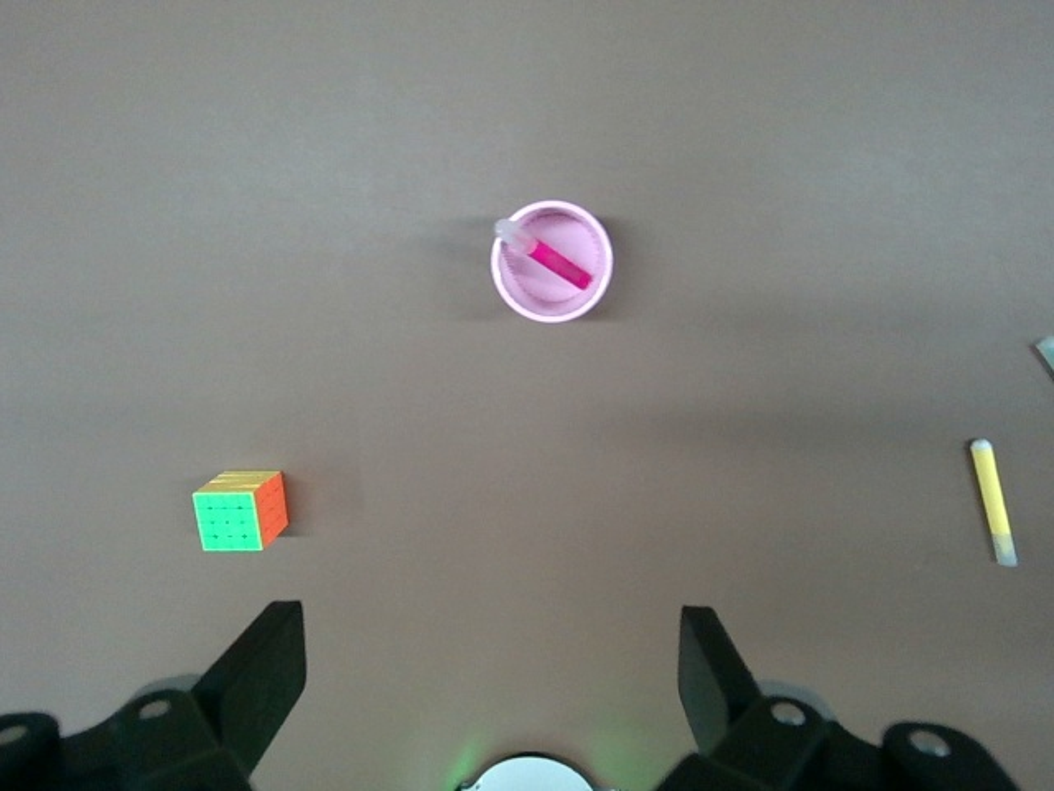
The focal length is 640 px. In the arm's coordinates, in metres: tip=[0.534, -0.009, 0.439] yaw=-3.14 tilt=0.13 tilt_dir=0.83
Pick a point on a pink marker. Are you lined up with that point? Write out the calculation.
Pink marker: at (511, 231)
Going straight down, the gripper lands at: (561, 382)
Offset right in the image ≈ -0.031 m
Offset up in the image ≈ 0.129 m
Image right, in the arm's axes = (cos(yaw), sin(yaw)) = (cos(-3.14), sin(-3.14)) = (-1.000, -0.002)
Image up, in the arm's axes = (-sin(yaw), cos(yaw)) = (0.002, -1.000)
Move = offset right × image right + offset up × image up = -0.031 × (-1.000, -0.002) + 0.129 × (0.002, -1.000) = (0.031, -0.129) m
Goal = tip + move = (0.534, -0.009) + (0.031, -0.129) = (0.565, -0.138) m
Length of the move = √(0.031² + (-0.129)²) = 0.133 m
Lined up (within 0.02 m)? 0.133 ≥ 0.02, so no
